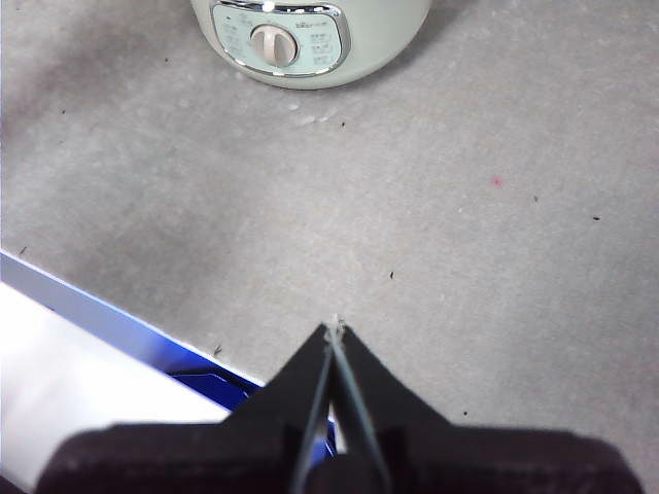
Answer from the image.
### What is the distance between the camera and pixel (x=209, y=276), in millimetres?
416 mm from the camera.

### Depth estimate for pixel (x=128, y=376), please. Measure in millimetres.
About 395 mm.

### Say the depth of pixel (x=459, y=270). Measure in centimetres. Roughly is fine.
40 cm, roughly.

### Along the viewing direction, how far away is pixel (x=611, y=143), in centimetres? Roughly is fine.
Roughly 43 cm from the viewpoint.

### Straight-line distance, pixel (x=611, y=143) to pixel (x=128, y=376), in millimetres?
About 478 mm, straight-line.

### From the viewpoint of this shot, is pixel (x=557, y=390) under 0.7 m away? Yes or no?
yes

